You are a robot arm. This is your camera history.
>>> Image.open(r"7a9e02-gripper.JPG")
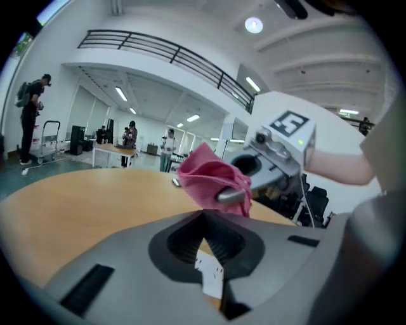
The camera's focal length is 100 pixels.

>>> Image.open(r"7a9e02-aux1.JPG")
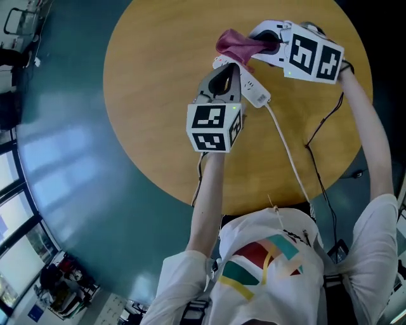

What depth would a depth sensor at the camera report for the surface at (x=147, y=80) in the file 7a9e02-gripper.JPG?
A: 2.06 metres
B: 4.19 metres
A: 2.06 metres
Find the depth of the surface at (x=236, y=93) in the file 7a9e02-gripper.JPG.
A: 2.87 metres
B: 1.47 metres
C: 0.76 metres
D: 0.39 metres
A: 2.87 metres
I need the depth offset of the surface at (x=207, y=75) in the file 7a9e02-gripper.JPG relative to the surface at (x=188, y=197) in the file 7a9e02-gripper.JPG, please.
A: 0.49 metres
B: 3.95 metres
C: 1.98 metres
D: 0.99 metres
C: 1.98 metres
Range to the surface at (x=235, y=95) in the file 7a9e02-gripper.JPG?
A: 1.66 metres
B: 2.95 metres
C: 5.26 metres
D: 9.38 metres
B: 2.95 metres
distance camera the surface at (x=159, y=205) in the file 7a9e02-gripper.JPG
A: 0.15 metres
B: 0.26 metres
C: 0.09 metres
B: 0.26 metres
